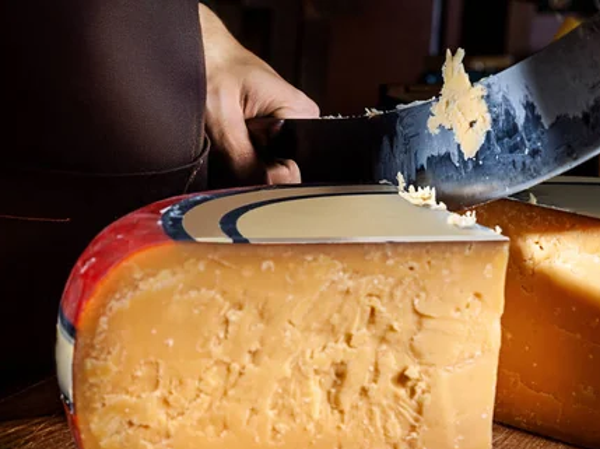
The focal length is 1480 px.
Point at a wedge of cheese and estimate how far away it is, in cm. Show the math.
Location: (284, 346)
Edges: (62, 358), (498, 333)
Size in the image = sqrt((498 - 62)**2 + (358 - 333)**2) = 437 px
Actual size ~ 18.0 cm
Distance from the camera = focal length * actual size / size in the image = 1480 * 18.0 / 437 = 61.0 cm
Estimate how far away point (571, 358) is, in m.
0.672
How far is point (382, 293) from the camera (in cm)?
61.1
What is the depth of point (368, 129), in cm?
70.1
